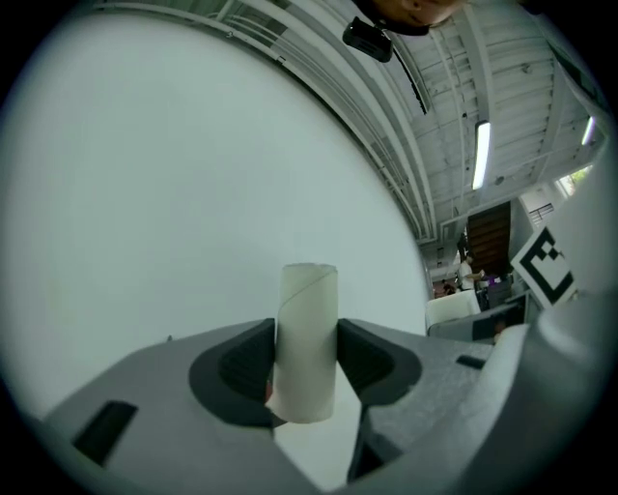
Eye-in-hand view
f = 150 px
Estimate the distance between the camera and the tube seen at (x=309, y=341). Use a full sentence. The tube seen at (x=309, y=341) is at a depth of 9.7 cm.
Estimate the distance between the camera and pixel (x=259, y=193). Tell me briefly. Pixel (x=259, y=193) is at a depth of 25.5 cm.
Estimate the distance between the camera and pixel (x=297, y=247). Tell me briefly. Pixel (x=297, y=247) is at a depth of 28.5 cm.
Estimate the distance between the camera and pixel (x=287, y=211). Tell me briefly. Pixel (x=287, y=211) is at a depth of 29.2 cm.
Estimate the distance between the camera and pixel (x=189, y=245). Tell me briefly. Pixel (x=189, y=245) is at a depth of 15.7 cm.
Estimate the distance between the camera and pixel (x=338, y=254). Tell me briefly. Pixel (x=338, y=254) is at a depth of 37.5 cm.
closer to camera: pixel (x=355, y=245) or pixel (x=316, y=220)? Use a full sentence. For pixel (x=355, y=245) versus pixel (x=316, y=220), closer to the camera is pixel (x=316, y=220).
